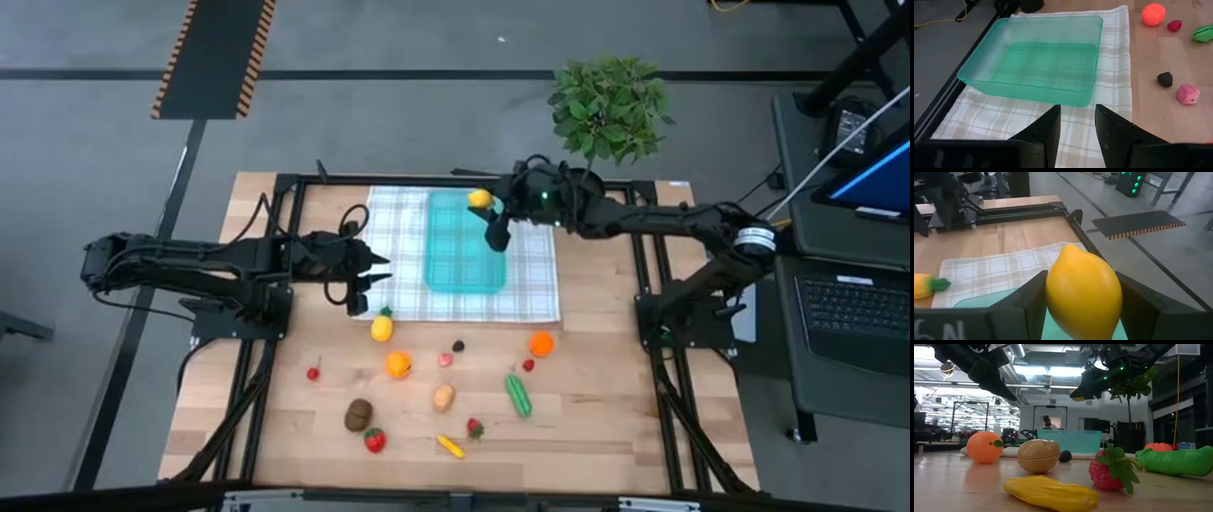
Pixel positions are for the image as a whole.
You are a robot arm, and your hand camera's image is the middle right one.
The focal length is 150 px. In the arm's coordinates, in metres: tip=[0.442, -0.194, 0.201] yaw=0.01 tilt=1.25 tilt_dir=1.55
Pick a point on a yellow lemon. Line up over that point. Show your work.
Yellow lemon: at (1084, 294)
Spot straight below the gripper: (1077, 280)
Gap right in the picture ~ -0.001 m
Gap up in the picture ~ -0.029 m
Picture right, in the arm's axes = (cos(yaw), sin(yaw)) = (cos(0.01), sin(0.01)) = (1.000, 0.010)
Picture up, in the arm's axes = (-sin(yaw), cos(yaw)) = (-0.010, 1.000)
Move = gap right * picture right + gap up * picture up = -0.001 * (1.000, 0.010) + (-0.029) * (-0.010, 1.000) = (-0.001, -0.029) m
Goal = tip + move = (0.442, -0.194) + (-0.001, -0.029) = (0.441, -0.223) m
Distance to move = sqrt((-0.001)**2 + (-0.029)**2) = 0.029 m
Lined up to begin with (within 0.02 m)? 0.029 >= 0.02, so no
